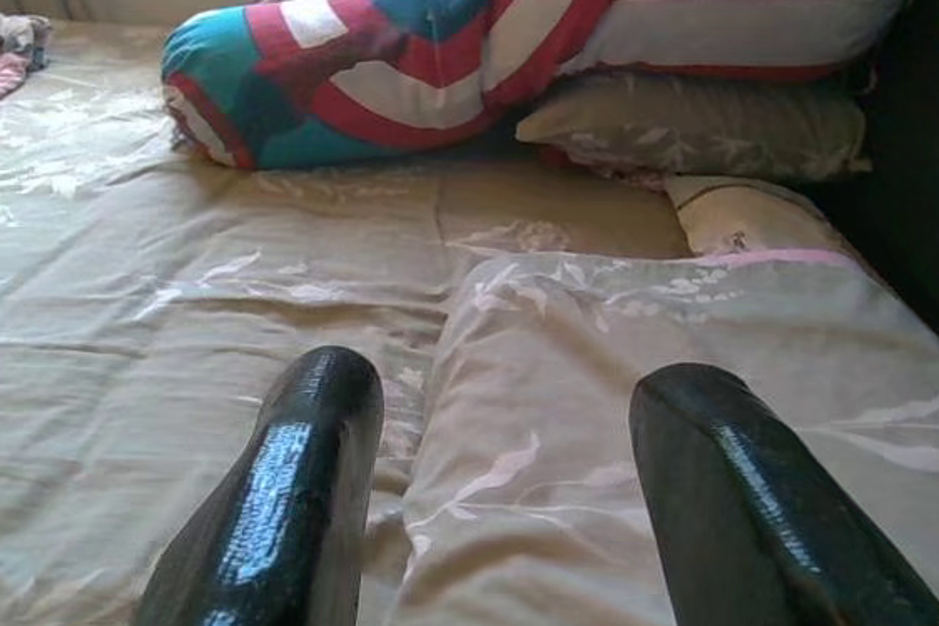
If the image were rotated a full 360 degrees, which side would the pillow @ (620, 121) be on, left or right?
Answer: Right.
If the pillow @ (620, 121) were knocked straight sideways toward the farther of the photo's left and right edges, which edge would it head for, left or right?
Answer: Left.
